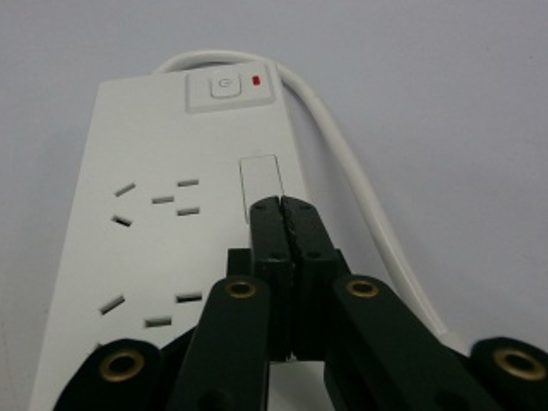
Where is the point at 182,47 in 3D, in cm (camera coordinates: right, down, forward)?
(-5.7, -9.8, 22.7)

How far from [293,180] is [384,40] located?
0.462 ft

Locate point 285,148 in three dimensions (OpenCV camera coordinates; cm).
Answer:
(0.4, -2.2, 14.1)

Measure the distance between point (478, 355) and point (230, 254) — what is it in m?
0.052

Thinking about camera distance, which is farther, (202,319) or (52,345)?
(52,345)

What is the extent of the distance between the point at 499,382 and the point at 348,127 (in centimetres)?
14.2

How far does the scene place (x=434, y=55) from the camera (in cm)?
21.4

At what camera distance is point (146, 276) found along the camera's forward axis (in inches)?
4.38

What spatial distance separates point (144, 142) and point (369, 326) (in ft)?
0.379

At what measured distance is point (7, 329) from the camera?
4.95 inches

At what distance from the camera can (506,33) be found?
0.736 feet

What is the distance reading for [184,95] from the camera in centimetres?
16.1

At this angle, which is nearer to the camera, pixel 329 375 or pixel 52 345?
pixel 329 375

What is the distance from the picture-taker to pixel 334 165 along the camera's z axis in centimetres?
16.8

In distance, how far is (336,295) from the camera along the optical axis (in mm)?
69

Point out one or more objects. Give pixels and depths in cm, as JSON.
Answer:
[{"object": "small rectangular panel", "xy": [259, 177], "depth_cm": 13.2}]

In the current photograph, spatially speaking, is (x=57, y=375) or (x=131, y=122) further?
(x=131, y=122)

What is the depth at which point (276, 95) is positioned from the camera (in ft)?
0.521
